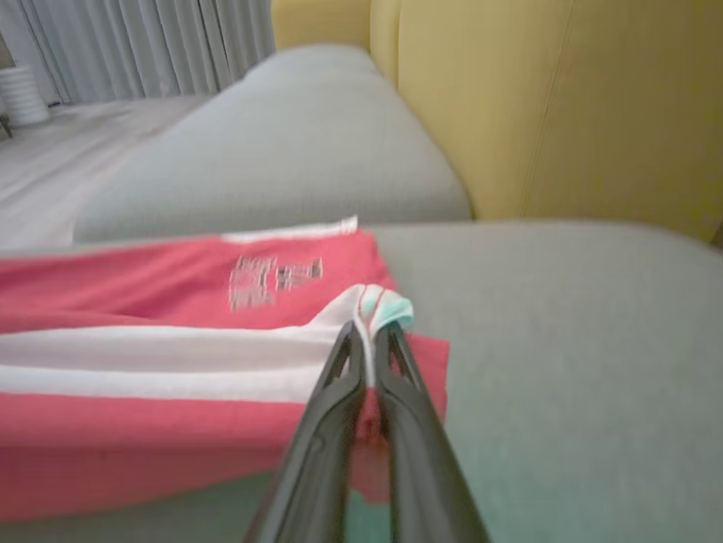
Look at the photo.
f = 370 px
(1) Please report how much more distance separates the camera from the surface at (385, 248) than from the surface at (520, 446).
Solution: ~15.1 cm
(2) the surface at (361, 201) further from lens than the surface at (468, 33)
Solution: no
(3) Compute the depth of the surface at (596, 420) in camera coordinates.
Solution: ~16.8 cm
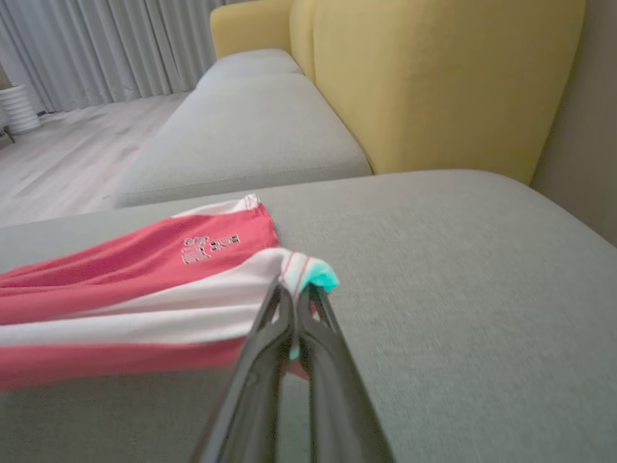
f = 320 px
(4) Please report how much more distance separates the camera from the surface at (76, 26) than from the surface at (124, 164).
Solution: ~123.9 cm
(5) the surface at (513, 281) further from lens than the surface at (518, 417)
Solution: yes
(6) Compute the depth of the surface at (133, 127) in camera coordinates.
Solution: ~243.5 cm
